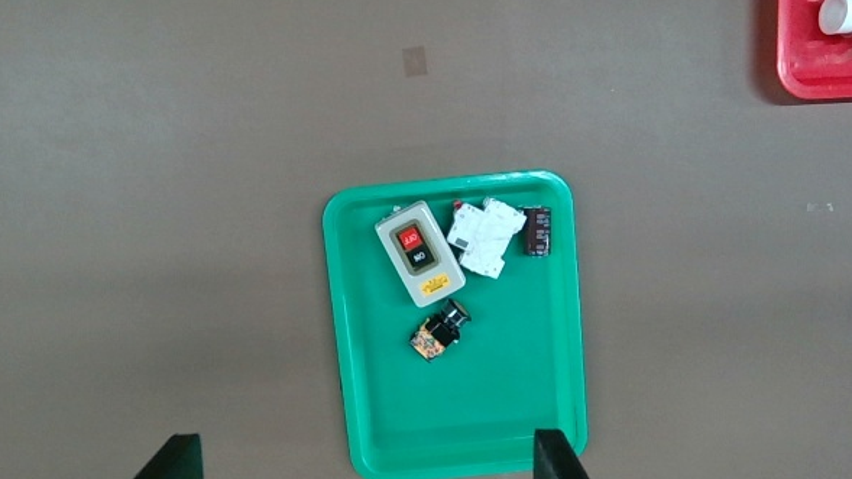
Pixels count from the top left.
**Question:** Project the fingertip-to-switch box seen at (414, 258) vector onto the approach axis: how long is it? [mm]
**Answer:** 405 mm

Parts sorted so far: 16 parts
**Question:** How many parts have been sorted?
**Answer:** 16 parts

**Question:** Looking at this frame, should the TCP go left to align with the switch box seen at (414, 258)? Answer yes or no.
**Answer:** no

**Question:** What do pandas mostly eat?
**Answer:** Bamboo

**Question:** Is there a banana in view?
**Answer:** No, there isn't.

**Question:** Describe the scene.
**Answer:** A green tray sits on a plain grey-brown surface, holding a few electrical parts, including a grey box with red and black buttons. Part of a red tray with a white object in it shows at the top right. Two dark gripper fingers reach in from the bottom edge.

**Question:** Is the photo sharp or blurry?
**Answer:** Fairly sharp, slightly soft

